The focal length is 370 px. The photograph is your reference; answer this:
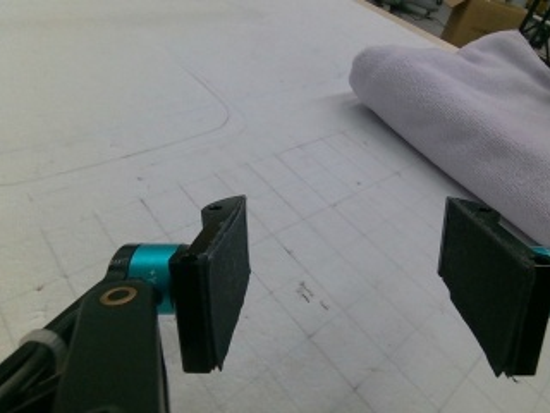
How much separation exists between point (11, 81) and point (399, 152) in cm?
23.6

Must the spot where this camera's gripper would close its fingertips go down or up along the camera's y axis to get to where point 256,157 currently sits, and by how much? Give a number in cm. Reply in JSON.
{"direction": "up", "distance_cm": 3.5}

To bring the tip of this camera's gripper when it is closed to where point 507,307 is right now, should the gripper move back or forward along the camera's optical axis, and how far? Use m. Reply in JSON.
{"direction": "back", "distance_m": 0.043}

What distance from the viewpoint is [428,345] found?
5.68 inches

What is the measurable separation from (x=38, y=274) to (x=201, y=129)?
11.5 centimetres

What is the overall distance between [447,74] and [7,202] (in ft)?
0.83

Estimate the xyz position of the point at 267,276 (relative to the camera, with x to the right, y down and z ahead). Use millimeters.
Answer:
(-3, 29, 156)

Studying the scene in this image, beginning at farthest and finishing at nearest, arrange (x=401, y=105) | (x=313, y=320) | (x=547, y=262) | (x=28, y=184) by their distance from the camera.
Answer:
(x=401, y=105) → (x=28, y=184) → (x=313, y=320) → (x=547, y=262)

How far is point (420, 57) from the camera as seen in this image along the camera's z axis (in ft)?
0.79

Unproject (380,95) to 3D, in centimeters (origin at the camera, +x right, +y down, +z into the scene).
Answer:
(7.2, -7.5, 24.8)

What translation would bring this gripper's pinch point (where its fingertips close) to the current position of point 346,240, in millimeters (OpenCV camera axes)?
(14, 9, 66)

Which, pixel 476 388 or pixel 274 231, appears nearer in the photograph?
pixel 476 388

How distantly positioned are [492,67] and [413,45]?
6.68 inches

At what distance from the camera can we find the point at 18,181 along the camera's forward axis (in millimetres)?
172

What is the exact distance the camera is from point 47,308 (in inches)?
5.23

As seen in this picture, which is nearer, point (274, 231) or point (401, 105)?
point (274, 231)

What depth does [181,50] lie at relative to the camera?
0.962 feet

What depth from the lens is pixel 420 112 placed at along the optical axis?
0.23 metres

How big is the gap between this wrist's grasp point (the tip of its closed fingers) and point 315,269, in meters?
0.06

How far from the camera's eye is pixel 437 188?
22.2 cm

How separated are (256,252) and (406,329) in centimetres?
7.0

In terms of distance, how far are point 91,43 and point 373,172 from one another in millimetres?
218

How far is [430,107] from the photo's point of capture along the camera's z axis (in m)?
0.23

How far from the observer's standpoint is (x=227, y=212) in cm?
9.4

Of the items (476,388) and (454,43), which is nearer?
(476,388)

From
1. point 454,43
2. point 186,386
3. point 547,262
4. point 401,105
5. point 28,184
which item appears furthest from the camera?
point 454,43

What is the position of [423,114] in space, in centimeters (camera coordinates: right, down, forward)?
(9.5, -5.9, 23.0)
